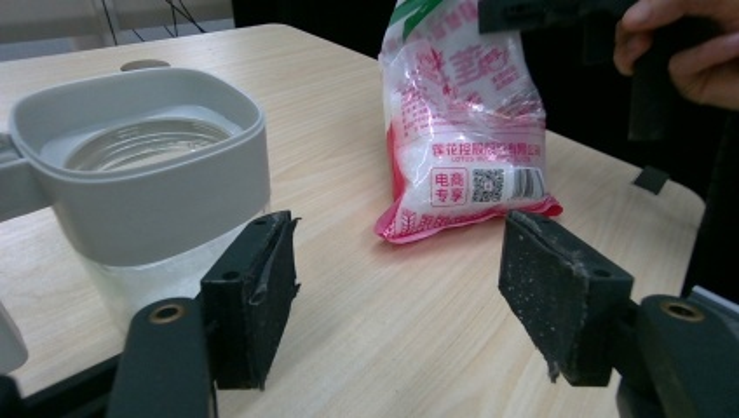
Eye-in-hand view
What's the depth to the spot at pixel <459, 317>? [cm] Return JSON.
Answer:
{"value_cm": 20.6}
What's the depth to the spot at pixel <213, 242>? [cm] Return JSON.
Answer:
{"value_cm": 13.9}
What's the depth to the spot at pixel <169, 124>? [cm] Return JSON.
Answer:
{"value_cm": 16.8}
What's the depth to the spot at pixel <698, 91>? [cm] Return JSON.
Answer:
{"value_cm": 23.7}
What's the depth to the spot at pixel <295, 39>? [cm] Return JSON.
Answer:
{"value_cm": 54.9}
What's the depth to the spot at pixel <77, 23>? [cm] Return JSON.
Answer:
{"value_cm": 131.7}
